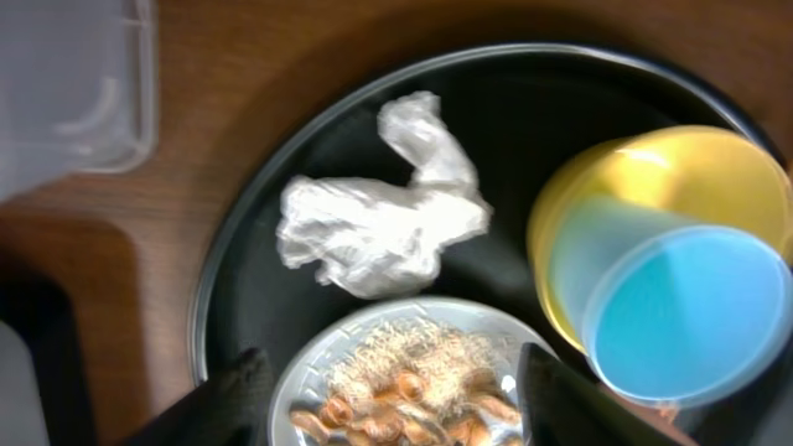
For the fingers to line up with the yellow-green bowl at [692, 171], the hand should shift 0.144 m right.
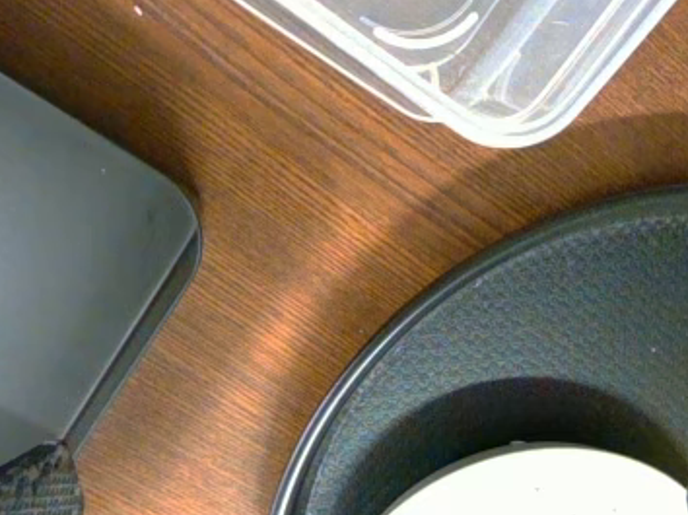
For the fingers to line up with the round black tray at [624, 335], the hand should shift 0.102 m right.
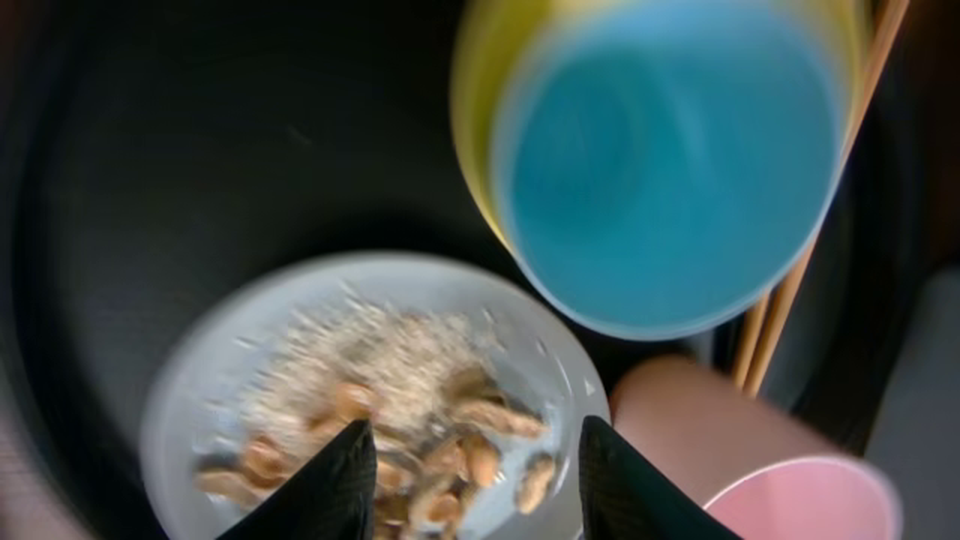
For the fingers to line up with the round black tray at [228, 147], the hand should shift 0.091 m left.
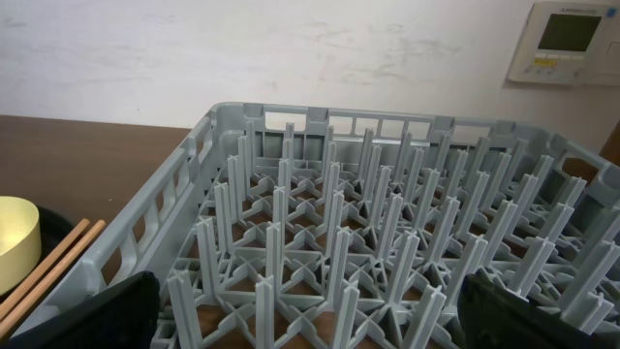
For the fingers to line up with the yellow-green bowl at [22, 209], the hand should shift 0.286 m left.
